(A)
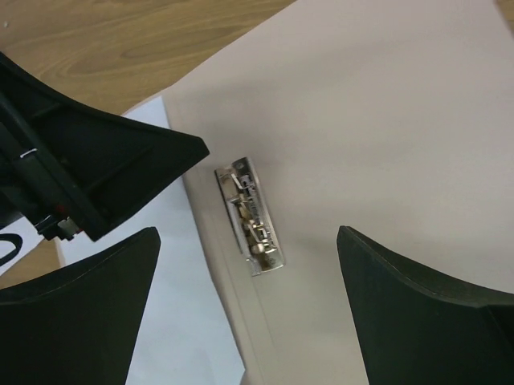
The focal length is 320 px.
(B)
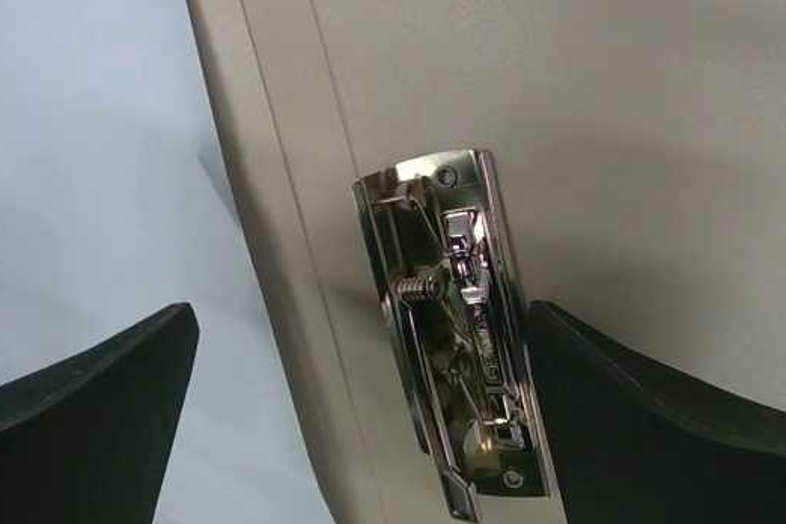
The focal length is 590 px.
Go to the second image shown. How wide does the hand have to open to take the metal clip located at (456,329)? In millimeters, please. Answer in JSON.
{"value_mm": 37}
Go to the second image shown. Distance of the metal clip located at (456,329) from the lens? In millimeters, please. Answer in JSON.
{"value_mm": 153}
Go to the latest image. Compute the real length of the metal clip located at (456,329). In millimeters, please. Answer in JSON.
{"value_mm": 95}
